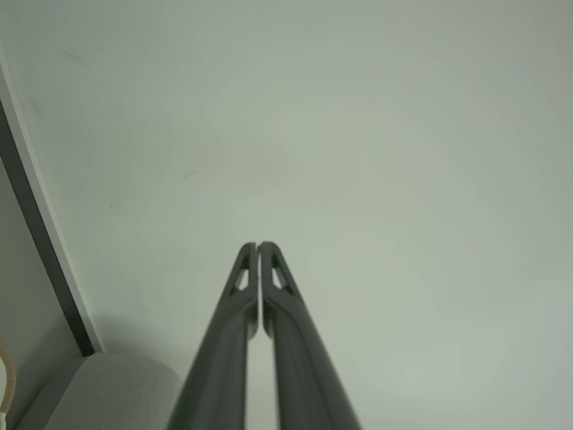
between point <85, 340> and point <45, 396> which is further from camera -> point <85, 340>
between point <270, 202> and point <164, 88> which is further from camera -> point <270, 202>
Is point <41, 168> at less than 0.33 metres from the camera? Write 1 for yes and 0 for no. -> 0
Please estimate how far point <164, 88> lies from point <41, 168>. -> ~0.308 metres
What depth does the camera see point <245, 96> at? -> ~0.511 metres
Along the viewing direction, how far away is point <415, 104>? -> ~0.547 metres
